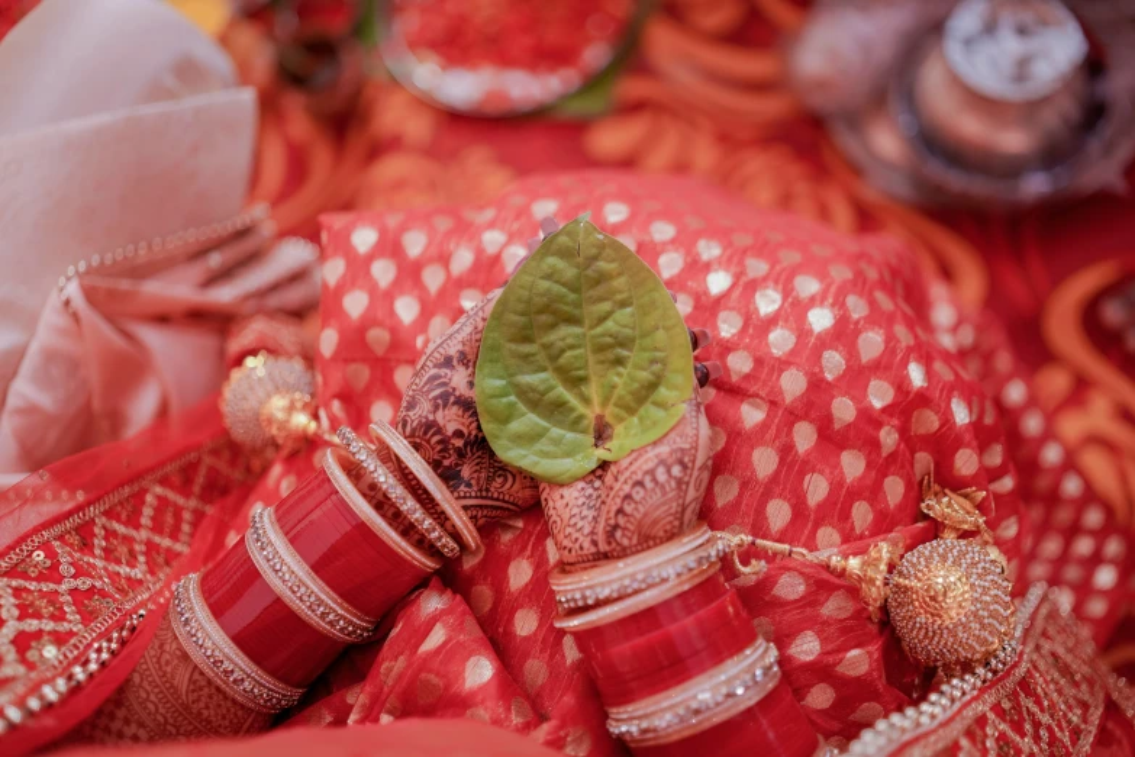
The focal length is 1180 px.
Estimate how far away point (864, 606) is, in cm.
48.2
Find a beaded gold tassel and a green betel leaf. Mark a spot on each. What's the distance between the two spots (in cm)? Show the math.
Beaded gold tassel: pixel (926, 582), depth ~ 46.9 cm
Green betel leaf: pixel (581, 358), depth ~ 45.5 cm
Gap in the image plane ~ 16.4 cm
Depth gap = 46.9 - 45.5 = 1.4 cm
Distance = sqrt(gap in the image plane**2 + depth gap**2) = sqrt(16.4**2 + 1.4**2) = 16.5 cm
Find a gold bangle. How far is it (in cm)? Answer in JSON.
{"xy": [699, 699], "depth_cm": 43.0}
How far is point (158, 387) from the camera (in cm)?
60.6
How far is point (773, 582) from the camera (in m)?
0.482
